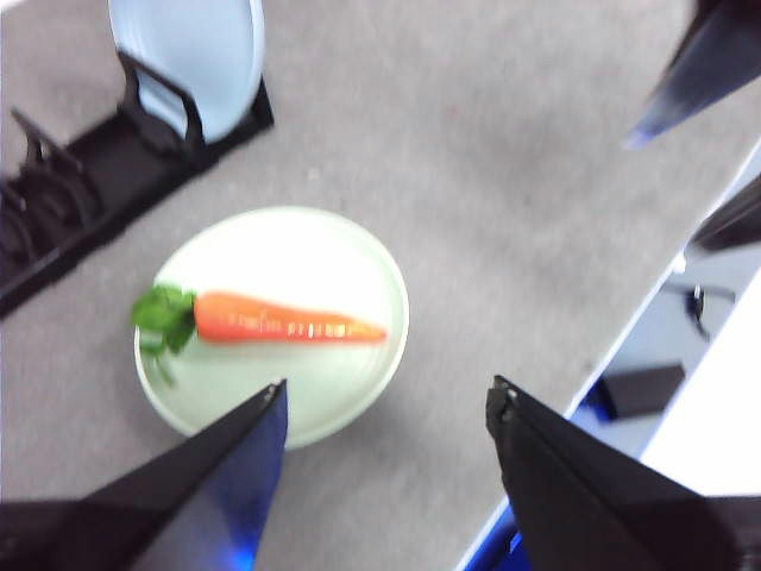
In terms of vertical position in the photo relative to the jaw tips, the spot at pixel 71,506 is further down.
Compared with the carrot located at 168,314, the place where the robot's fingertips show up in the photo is lower.
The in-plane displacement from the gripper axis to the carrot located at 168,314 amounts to 15.8 centimeters left and 8.3 centimeters down.
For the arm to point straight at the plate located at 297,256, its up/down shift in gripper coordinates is 6.4 centimeters down.
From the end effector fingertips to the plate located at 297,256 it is 34.3 centimeters.
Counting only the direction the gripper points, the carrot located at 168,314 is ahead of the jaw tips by 24.9 centimeters.
